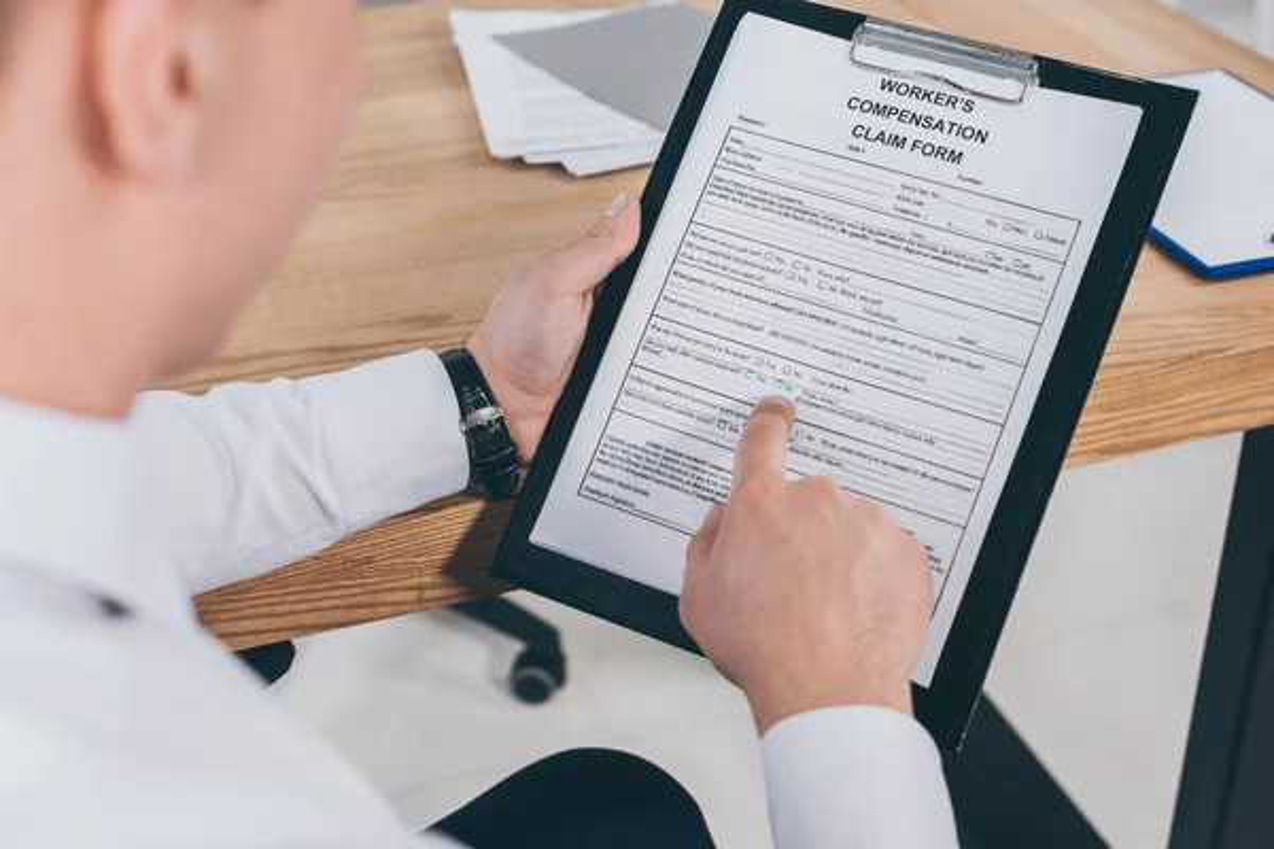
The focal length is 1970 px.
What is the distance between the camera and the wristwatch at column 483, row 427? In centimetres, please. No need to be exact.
Along the camera's viewing axis, the wristwatch at column 483, row 427 is 101 centimetres out.
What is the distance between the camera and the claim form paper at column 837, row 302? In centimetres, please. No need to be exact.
Along the camera's viewing axis, the claim form paper at column 837, row 302 is 95 centimetres out.
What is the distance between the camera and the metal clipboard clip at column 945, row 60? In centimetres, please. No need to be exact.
Along the camera's viewing axis, the metal clipboard clip at column 945, row 60 is 97 centimetres out.
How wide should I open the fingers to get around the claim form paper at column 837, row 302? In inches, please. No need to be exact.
From the image, the width of the claim form paper at column 837, row 302 is estimated at 9 inches.
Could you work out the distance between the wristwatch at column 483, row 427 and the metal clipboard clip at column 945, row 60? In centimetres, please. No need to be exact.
The estimated distance from the metal clipboard clip at column 945, row 60 to the wristwatch at column 483, row 427 is 30 centimetres.
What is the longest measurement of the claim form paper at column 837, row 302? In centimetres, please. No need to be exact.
The true length of the claim form paper at column 837, row 302, not its pixel size, is 32 centimetres.
